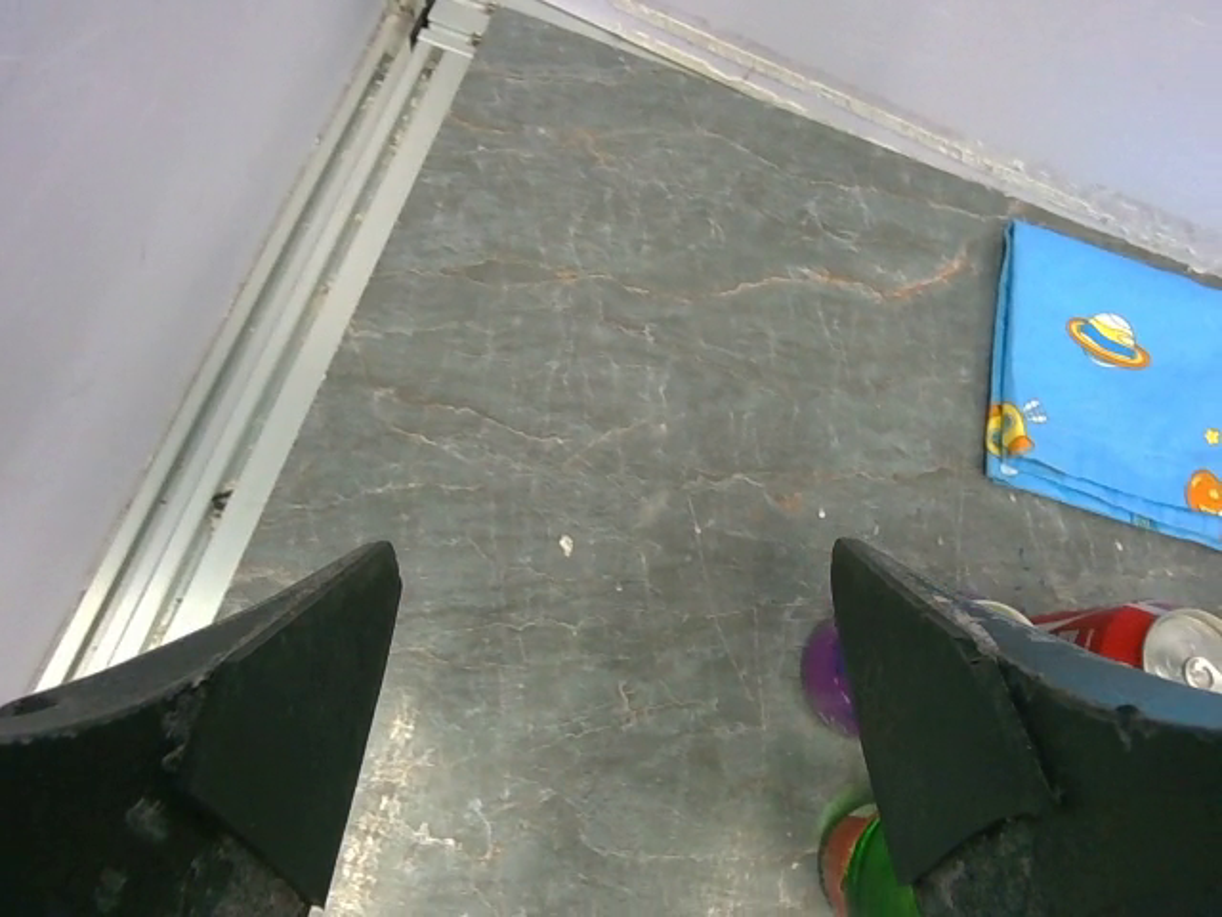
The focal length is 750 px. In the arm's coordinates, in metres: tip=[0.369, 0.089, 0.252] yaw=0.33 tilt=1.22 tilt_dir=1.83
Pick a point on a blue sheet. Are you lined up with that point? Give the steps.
Blue sheet: pixel (1104, 405)
Spot straight below the gripper: (537, 652)
Error right in the picture: about 0.345 m
Error up in the picture: about 0.145 m
Picture right, in the arm's axes = (cos(yaw), sin(yaw)) = (cos(0.33), sin(0.33)) = (0.946, 0.324)
Picture up, in the arm's axes = (-sin(yaw), cos(yaw)) = (-0.324, 0.946)
Move = error right * picture right + error up * picture up = 0.345 * (0.946, 0.324) + 0.145 * (-0.324, 0.946) = (0.279, 0.249) m
Goal = tip + move = (0.369, 0.089) + (0.279, 0.249) = (0.648, 0.338) m
Distance to move = sqrt(0.279^2 + 0.249^2) = 0.374 m
Lined up (within 0.02 m)? 0.374 >= 0.02, so no
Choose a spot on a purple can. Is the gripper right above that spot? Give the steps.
Purple can: pixel (825, 682)
Spot straight below the gripper: (537, 652)
Error right in the picture: about 0.143 m
Error up in the picture: about -0.016 m
Picture right, in the arm's axes = (cos(yaw), sin(yaw)) = (cos(0.33), sin(0.33)) = (0.946, 0.324)
Picture up, in the arm's axes = (-sin(yaw), cos(yaw)) = (-0.324, 0.946)
Move = error right * picture right + error up * picture up = 0.143 * (0.946, 0.324) + (-0.016) * (-0.324, 0.946) = (0.140, 0.031) m
Goal = tip + move = (0.369, 0.089) + (0.140, 0.031) = (0.509, 0.120) m
Distance to move = sqrt(0.140^2 + 0.031^2) = 0.143 m
Lined up (within 0.02 m)? 0.143 >= 0.02, so no
